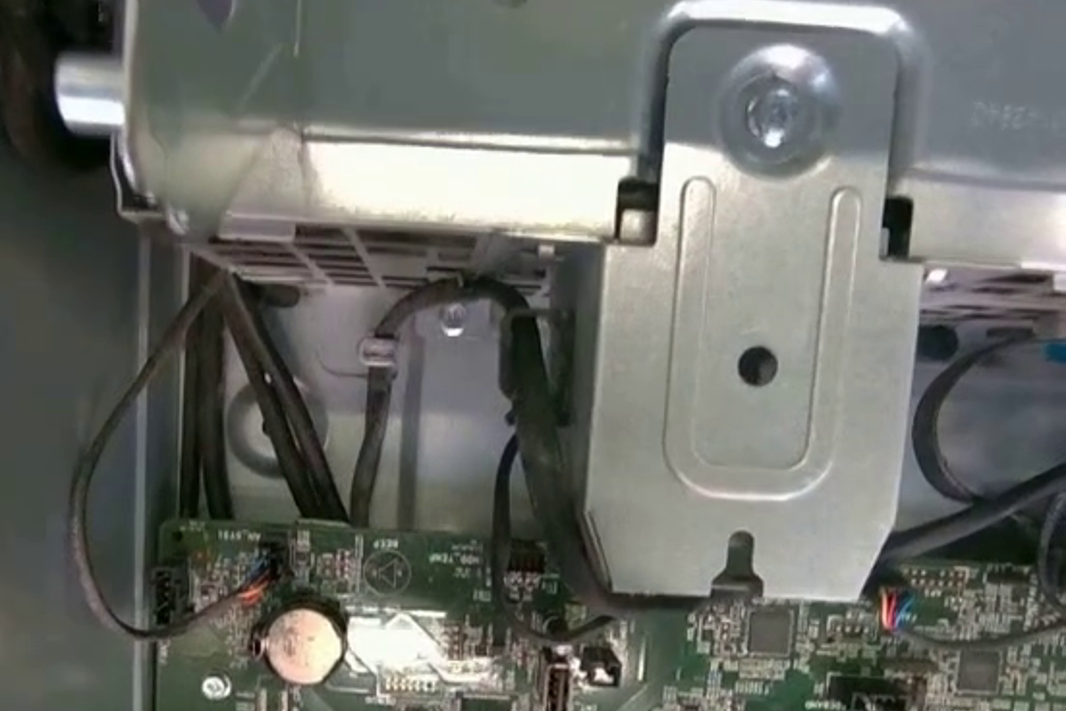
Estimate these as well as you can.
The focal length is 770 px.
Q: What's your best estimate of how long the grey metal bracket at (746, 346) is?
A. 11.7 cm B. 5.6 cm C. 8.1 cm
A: C. 8.1 cm
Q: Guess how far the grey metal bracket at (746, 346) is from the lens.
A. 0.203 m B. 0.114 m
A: B. 0.114 m
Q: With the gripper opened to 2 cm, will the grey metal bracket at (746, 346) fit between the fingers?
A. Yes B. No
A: B. No
